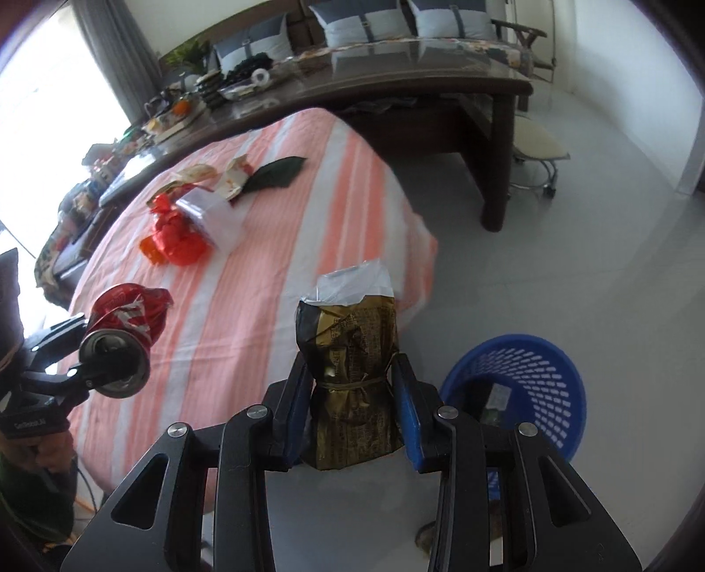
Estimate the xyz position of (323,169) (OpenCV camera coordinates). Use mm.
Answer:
(-31, -146, 303)

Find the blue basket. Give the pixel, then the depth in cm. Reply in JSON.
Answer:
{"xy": [551, 374], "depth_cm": 35.0}

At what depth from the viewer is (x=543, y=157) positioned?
23.30 inches

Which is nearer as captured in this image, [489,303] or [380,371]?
[380,371]

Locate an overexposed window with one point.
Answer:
(40,101)

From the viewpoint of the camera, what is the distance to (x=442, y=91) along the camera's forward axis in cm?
41.7

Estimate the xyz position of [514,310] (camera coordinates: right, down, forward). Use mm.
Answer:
(428, 50, 614)

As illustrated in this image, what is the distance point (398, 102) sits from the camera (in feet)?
2.43

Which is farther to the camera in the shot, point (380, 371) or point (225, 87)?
point (225, 87)

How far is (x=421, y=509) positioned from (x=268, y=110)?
915mm

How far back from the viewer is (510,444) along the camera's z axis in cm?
6.1

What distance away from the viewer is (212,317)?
0.23 meters

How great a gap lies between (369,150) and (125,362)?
33.4 centimetres

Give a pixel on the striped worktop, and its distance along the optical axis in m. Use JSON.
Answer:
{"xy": [282, 185], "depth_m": 0.304}

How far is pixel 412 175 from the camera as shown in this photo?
94.7 centimetres

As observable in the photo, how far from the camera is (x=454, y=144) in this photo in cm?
80.8

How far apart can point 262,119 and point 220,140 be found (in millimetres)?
119

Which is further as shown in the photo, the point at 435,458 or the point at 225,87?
the point at 225,87

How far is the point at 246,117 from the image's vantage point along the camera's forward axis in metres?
0.48

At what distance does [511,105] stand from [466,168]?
50.3cm
